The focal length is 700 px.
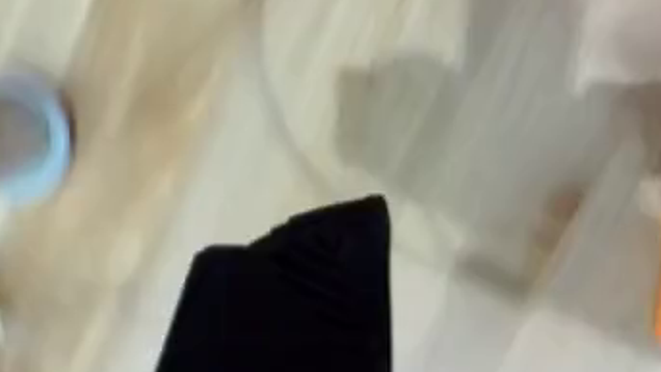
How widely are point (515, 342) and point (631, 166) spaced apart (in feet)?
0.420

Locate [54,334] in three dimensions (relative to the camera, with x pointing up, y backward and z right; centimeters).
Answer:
(-10.0, -49.6, -18.5)

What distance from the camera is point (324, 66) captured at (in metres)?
0.418

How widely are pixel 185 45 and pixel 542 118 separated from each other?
21.8cm

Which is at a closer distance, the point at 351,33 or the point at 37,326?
the point at 351,33

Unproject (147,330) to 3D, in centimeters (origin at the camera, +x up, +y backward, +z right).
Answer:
(-9.6, -48.1, -12.0)

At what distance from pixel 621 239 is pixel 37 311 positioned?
383 millimetres

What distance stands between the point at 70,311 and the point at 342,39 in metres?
0.259

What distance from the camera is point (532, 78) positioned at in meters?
0.394

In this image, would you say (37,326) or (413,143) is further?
(37,326)

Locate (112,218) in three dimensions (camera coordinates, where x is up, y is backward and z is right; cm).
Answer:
(-2.1, -46.8, -14.0)

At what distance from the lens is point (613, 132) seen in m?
0.391

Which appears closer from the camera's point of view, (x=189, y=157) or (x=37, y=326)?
(x=189, y=157)

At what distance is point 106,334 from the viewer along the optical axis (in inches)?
19.19

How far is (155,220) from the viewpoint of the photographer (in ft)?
1.517

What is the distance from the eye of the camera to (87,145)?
0.461 m

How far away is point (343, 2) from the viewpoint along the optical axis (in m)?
0.407

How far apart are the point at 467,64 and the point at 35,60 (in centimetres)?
27.0

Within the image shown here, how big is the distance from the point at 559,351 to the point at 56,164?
0.333 meters

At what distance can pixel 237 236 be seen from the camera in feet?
1.484

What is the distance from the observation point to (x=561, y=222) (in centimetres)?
40.8

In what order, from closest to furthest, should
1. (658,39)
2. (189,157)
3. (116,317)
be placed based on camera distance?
(658,39)
(189,157)
(116,317)

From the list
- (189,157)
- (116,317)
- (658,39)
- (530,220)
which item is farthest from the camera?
(116,317)
